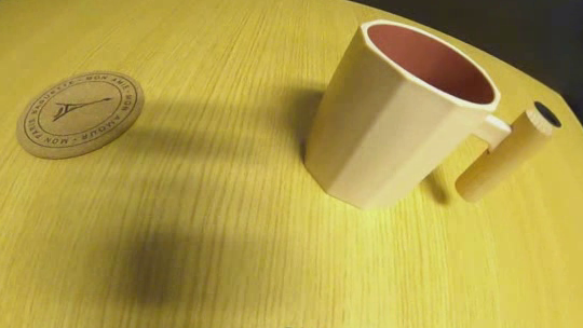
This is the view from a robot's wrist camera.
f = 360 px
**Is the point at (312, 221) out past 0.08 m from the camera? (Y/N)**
Y

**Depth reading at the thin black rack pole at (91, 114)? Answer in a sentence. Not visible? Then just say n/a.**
n/a

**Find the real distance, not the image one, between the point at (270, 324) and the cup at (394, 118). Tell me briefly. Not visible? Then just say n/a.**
0.117 m

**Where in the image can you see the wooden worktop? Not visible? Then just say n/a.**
(205, 243)

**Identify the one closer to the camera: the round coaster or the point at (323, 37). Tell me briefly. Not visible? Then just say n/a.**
The round coaster, it seems.

